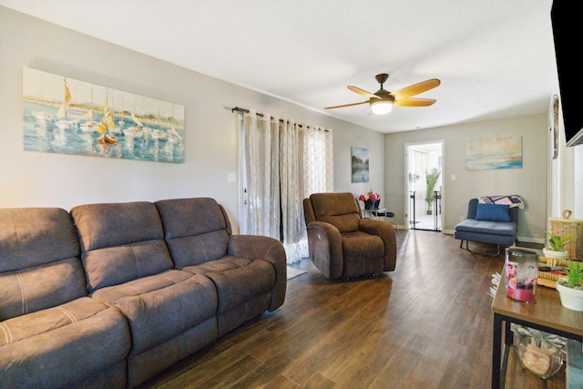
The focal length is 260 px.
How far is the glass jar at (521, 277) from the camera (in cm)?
123.0
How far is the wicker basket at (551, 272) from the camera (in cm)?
138.1
